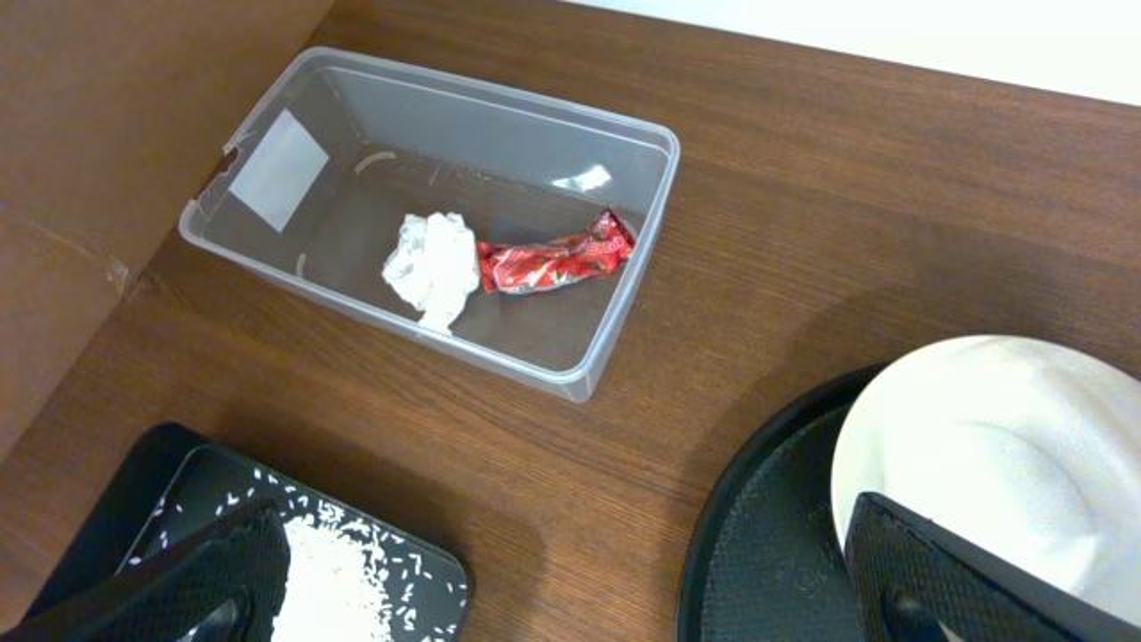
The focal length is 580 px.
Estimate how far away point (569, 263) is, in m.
0.427
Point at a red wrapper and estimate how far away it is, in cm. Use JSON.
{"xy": [544, 266], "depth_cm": 43.0}
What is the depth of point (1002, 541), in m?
0.346
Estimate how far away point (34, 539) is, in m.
0.430
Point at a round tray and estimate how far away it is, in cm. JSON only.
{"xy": [767, 591], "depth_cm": 35.2}
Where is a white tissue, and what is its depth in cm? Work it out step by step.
Position in the image: (430, 273)
Edges: (416, 309), (457, 214)
Size in pixels = √((457 − 416)² + (309 − 214)²) = 103 px
Real size ≈ 8.0 cm
Distance from the camera = focal length × real size / size in pixels = 580 × 8.0 / 103 = 45.0 cm
